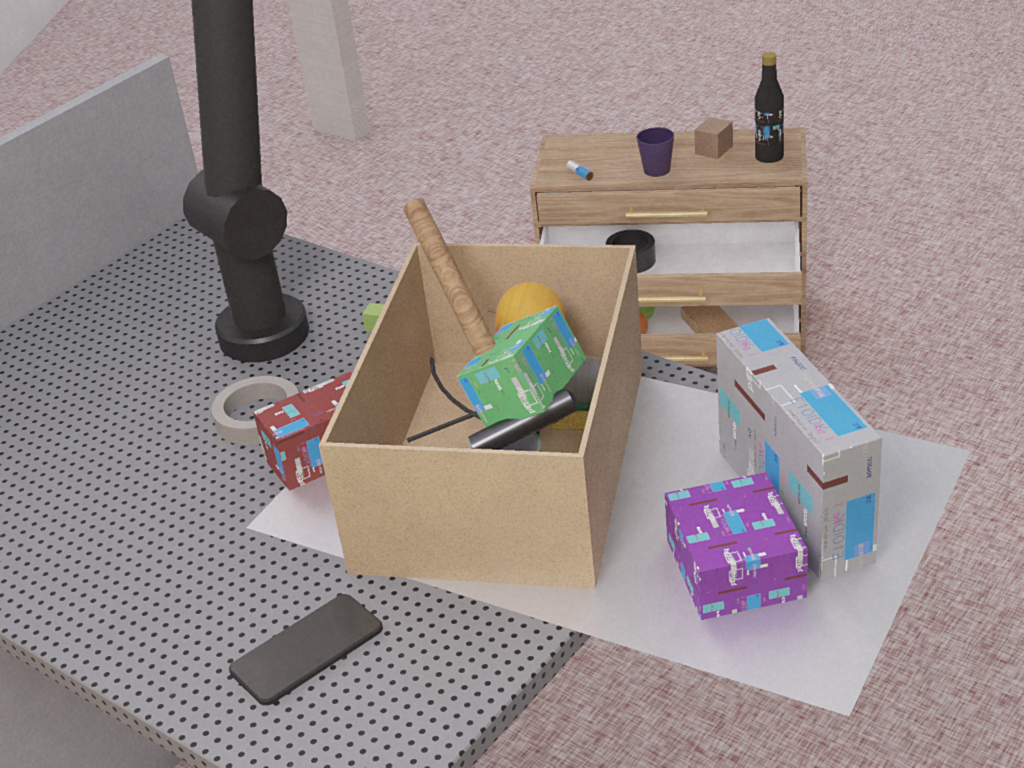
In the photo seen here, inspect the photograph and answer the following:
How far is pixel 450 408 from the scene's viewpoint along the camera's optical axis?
1782 millimetres

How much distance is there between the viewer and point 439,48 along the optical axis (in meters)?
4.94

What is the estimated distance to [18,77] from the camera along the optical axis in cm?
509.7

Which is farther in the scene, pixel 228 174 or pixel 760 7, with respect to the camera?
pixel 760 7

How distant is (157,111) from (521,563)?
986mm

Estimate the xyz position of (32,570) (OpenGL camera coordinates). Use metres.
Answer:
(-0.514, -0.200, -1.627)

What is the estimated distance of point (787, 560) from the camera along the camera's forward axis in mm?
1443

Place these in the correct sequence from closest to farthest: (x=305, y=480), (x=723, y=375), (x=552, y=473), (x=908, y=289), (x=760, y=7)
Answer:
(x=552, y=473), (x=723, y=375), (x=305, y=480), (x=908, y=289), (x=760, y=7)

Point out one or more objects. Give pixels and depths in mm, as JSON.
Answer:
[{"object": "phone", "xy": [305, 649], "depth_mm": 1479}]

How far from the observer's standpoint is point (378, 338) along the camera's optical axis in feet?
5.36

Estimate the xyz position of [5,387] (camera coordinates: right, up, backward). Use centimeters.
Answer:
(-64.0, -0.4, -191.9)

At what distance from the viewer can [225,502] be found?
1688 mm

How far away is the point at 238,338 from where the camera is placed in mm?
1892

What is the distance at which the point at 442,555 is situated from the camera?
5.019 ft

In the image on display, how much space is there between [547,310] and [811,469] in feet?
1.06

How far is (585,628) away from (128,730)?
125.6 centimetres

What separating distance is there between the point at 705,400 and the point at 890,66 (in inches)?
119.88

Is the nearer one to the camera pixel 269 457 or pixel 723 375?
pixel 723 375
